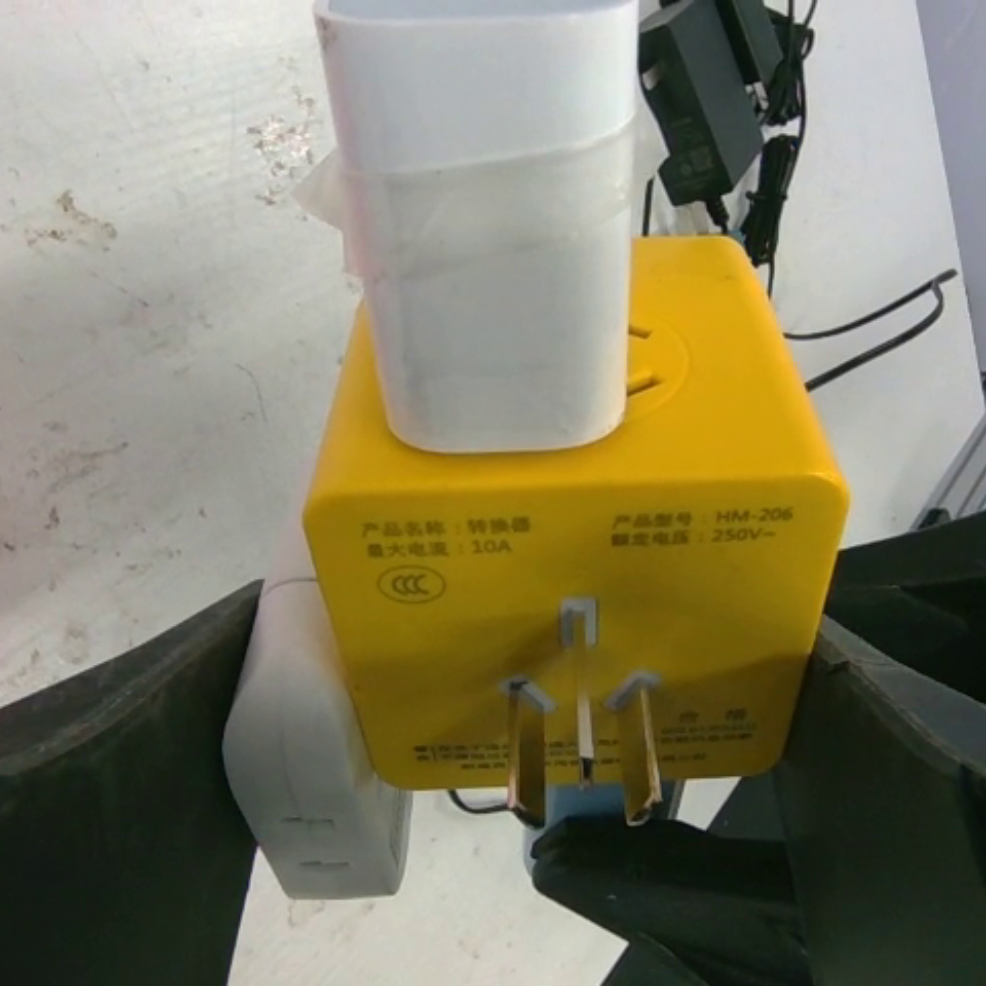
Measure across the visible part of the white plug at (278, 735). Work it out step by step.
Physical span ≈ 1.8 cm
Opposite edges: (225, 757), (352, 705)
Span in the image = √((352 - 225)² + (757 - 705)²) = 137 px
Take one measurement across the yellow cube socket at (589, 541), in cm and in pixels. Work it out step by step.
Physical span ≈ 5.8 cm
Opposite edges: (330, 608), (841, 477)
Span in the image = √((841 - 330)² + (608 - 477)²) = 528 px
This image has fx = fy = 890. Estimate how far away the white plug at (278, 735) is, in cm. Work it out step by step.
Depth = focal length × physical span / span in the image = 890 × 1.8 / 137 = 11.7 cm
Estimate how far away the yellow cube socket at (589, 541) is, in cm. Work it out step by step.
Depth = focal length × physical span / span in the image = 890 × 5.8 / 528 = 9.8 cm
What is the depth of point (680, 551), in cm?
9.8
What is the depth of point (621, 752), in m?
0.113
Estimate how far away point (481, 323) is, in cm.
8.3
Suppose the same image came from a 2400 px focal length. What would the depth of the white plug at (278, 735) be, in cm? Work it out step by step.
Depth = focal length × physical span / span in the image = 2400 × 1.8 / 137 = 31.5 cm
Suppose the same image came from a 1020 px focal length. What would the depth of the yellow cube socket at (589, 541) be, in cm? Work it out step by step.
Depth = focal length × physical span / span in the image = 1020 × 5.8 / 528 = 11.2 cm
